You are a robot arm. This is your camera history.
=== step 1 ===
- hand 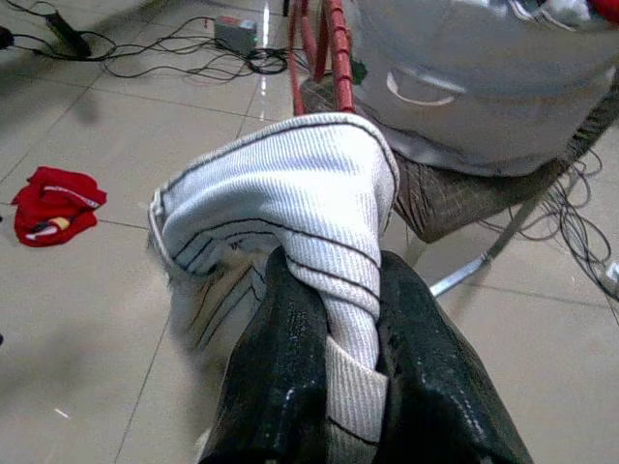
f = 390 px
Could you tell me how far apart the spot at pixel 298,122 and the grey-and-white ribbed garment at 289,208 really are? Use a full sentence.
Going straight from the spot at pixel 298,122 to the grey-and-white ribbed garment at 289,208 covers 2.0 cm.

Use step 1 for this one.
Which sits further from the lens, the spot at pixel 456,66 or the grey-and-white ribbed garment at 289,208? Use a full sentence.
Between the grey-and-white ribbed garment at 289,208 and the spot at pixel 456,66, the object deeper in the scene is the spot at pixel 456,66.

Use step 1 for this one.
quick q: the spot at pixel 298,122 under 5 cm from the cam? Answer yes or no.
no

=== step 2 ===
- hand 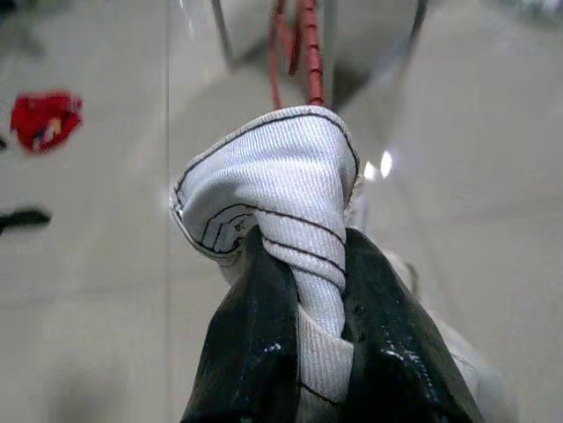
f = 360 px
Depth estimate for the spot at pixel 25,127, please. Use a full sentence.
In this image, the depth of the spot at pixel 25,127 is roughly 98.6 cm.

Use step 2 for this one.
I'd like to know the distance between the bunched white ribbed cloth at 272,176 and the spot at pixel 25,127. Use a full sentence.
The distance from the bunched white ribbed cloth at 272,176 to the spot at pixel 25,127 is 118.7 cm.

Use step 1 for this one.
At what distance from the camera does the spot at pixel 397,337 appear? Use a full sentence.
Seen from the camera, the spot at pixel 397,337 lies at a depth of 6.1 cm.

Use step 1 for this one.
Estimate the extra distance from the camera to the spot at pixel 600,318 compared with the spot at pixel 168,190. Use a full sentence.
The depth of the spot at pixel 600,318 minus the depth of the spot at pixel 168,190 comes out to 86.7 cm.

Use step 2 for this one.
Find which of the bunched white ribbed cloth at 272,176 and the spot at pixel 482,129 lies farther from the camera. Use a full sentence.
Between the bunched white ribbed cloth at 272,176 and the spot at pixel 482,129, the more distant from the lens is the spot at pixel 482,129.

